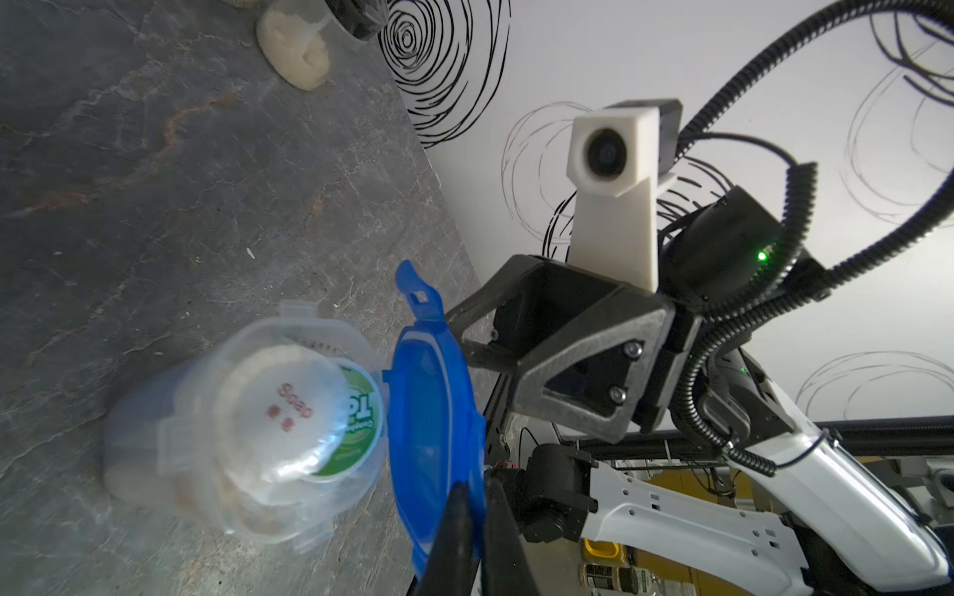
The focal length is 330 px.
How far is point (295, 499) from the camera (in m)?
0.117
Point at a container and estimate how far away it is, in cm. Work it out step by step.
Position in the image: (313, 34)
Opposite edges: (259, 45), (363, 45)
Size in pixels = 363 − 259 = 104 px
Physical size ≈ 9.6 cm
Distance = focal length × physical size ÷ size in pixels = 330 × 9.6 ÷ 104 = 30.5 cm
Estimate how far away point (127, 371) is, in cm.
18.9
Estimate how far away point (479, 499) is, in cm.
8.2
